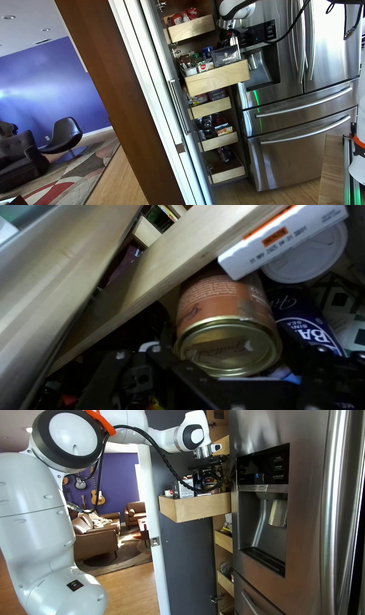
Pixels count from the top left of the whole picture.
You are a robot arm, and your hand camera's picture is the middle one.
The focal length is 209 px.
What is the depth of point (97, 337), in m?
0.221
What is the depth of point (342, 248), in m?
0.164
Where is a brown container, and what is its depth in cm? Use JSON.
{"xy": [211, 299], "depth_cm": 14.2}
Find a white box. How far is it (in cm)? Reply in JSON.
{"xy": [282, 239], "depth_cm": 12.6}
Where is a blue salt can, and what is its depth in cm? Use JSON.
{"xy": [305, 316], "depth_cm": 18.3}
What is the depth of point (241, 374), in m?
0.167
